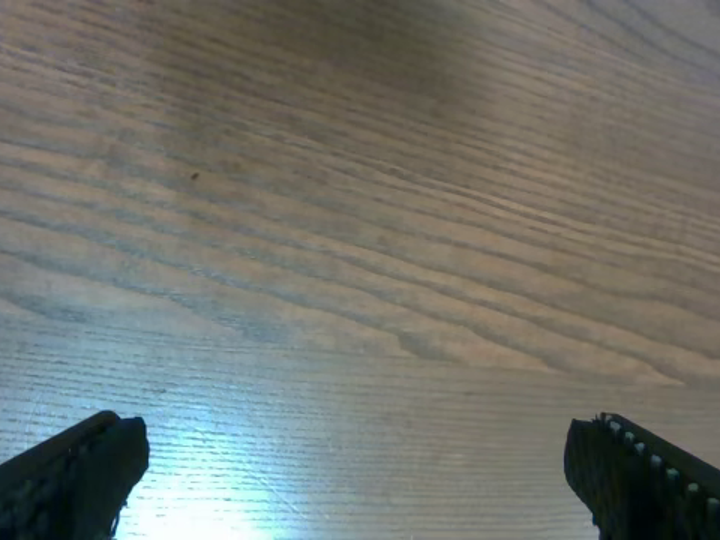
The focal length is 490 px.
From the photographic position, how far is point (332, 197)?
0.779 feet

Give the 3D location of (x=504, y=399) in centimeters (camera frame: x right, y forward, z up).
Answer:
(8.3, 27.9, -7.5)

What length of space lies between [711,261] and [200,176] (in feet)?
1.055

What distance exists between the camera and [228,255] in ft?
0.739

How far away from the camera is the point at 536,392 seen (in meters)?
0.286

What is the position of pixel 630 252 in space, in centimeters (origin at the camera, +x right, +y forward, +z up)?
(16.6, 29.7, 1.1)

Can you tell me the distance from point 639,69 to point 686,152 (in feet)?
0.202

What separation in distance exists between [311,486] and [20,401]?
139 mm

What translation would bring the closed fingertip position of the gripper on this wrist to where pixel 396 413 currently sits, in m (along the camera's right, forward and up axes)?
(0.021, 0.164, -0.042)

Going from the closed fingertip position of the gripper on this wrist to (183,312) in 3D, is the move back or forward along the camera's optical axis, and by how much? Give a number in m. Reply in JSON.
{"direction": "forward", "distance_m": 0.127}

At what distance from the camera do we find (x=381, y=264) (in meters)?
0.249

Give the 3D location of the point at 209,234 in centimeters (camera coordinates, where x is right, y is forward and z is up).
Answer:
(-6.9, 22.2, 1.6)

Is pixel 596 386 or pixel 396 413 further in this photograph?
pixel 596 386

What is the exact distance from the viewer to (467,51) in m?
0.251

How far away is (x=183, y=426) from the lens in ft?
0.745

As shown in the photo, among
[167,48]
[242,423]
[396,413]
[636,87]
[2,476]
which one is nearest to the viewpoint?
[2,476]

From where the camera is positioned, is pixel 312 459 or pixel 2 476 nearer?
pixel 2 476

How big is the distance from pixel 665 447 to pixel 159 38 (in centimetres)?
22.7

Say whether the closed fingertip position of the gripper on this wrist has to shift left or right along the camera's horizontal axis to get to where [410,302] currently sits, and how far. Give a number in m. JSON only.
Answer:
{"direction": "right", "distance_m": 0.027}

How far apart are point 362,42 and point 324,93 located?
3.2cm

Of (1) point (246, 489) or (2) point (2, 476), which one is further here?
(1) point (246, 489)

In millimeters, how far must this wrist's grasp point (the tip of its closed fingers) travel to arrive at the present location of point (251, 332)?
146

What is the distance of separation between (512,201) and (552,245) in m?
0.037

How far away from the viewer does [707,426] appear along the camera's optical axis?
332 mm

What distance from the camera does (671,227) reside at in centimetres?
30.5

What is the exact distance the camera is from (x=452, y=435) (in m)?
0.271

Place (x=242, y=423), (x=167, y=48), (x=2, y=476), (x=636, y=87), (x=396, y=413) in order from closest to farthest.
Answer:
(x=2, y=476), (x=167, y=48), (x=242, y=423), (x=396, y=413), (x=636, y=87)
